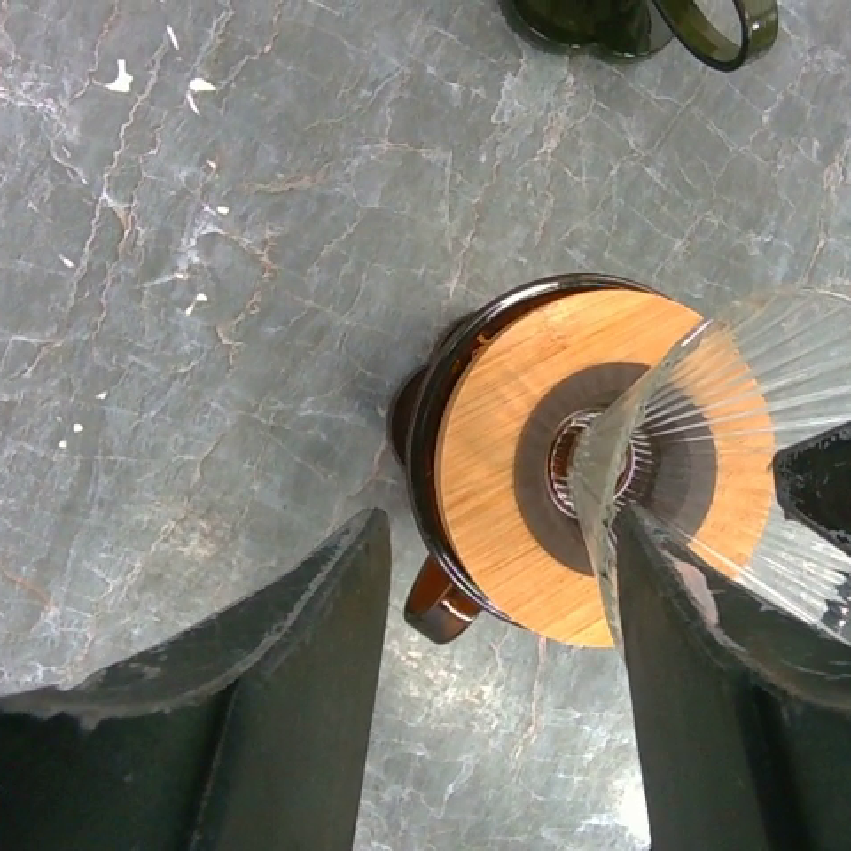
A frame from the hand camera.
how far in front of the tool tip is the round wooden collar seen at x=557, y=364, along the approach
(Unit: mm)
approximately 64 millimetres
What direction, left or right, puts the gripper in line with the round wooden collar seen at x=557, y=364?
right
